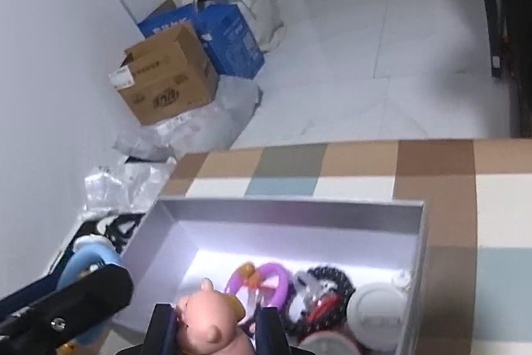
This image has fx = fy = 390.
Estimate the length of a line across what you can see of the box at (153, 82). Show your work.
True span ≈ 28.5 cm
Endpoints: (123, 99), (206, 55)
Apparent span = √((206 - 123)² + (99 - 55)²) = 94 px
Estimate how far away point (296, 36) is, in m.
1.48
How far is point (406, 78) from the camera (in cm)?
99.0
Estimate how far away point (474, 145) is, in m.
0.24
